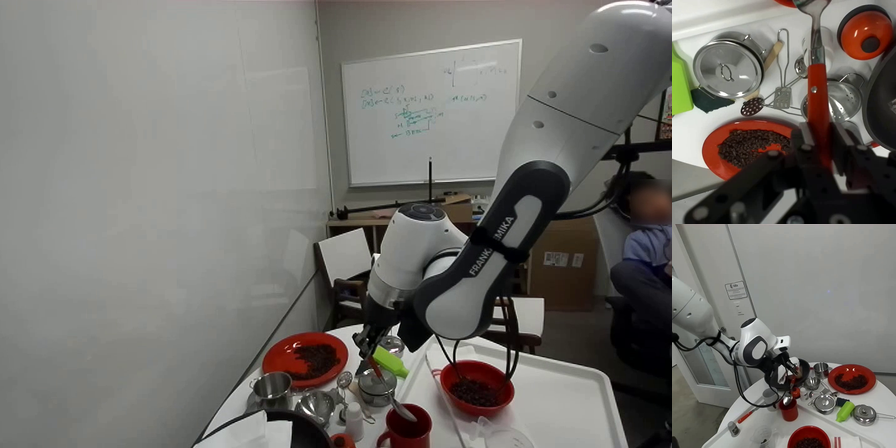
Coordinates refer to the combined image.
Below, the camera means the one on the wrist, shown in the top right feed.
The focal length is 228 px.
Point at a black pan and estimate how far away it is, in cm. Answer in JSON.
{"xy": [889, 102], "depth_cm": 37.3}
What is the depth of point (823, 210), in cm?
7.6
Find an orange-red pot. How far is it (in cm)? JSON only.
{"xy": [865, 34], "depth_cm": 29.0}
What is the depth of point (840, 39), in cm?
32.7
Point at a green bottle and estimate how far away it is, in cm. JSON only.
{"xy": [673, 81], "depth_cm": 36.3}
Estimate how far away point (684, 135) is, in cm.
50.8
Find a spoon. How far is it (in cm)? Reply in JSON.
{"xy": [818, 93], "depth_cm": 16.8}
